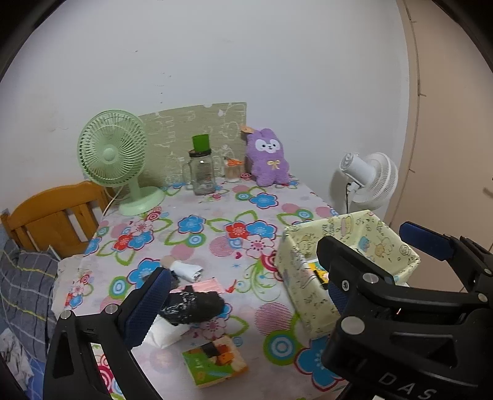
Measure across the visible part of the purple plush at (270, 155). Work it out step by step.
True size ≈ 11.7 cm
Edge pixels: (251, 161), (283, 152)
Size in the image = √((283 − 251)² + (161 − 152)²) = 33 px
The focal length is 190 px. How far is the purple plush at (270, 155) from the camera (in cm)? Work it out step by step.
Depth = focal length × true size ÷ size in the image = 190 × 11.7 ÷ 33 = 67.4 cm
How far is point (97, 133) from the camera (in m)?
0.323
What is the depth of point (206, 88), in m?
0.541
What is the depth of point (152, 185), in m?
0.667
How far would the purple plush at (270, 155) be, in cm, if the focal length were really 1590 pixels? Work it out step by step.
Depth = focal length × true size ÷ size in the image = 1590 × 11.7 ÷ 33 = 563.7 cm
